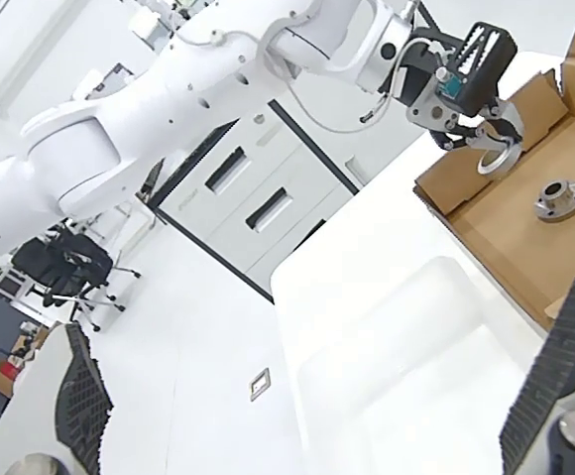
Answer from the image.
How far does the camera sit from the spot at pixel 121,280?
The depth is 477.5 cm.
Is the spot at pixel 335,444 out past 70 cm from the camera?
No
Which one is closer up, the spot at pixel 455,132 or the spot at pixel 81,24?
The spot at pixel 455,132 is closer to the camera.
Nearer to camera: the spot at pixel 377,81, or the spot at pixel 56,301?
The spot at pixel 377,81 is nearer.
